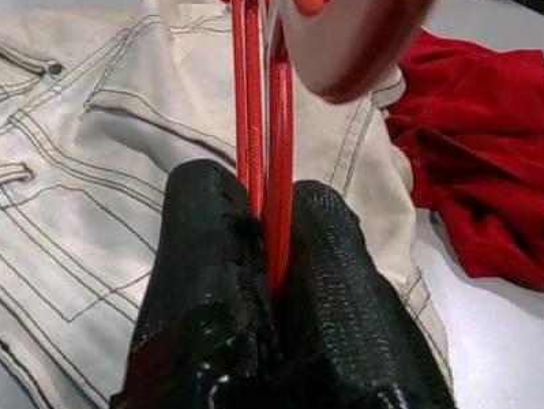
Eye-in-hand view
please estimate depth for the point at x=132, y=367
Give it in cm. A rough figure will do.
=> Its depth is about 6 centimeters.
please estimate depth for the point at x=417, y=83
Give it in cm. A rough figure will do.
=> Its depth is about 37 centimeters.
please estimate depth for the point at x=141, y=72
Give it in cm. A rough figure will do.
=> Its depth is about 27 centimeters.
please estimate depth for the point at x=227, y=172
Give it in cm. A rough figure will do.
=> Its depth is about 8 centimeters.
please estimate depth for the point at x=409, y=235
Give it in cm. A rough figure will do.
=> Its depth is about 23 centimeters.
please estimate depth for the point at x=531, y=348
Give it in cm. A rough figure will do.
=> Its depth is about 26 centimeters.
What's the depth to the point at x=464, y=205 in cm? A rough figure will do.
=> Looks like 32 centimeters.
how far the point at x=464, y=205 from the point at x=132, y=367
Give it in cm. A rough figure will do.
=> The distance is about 29 centimeters.
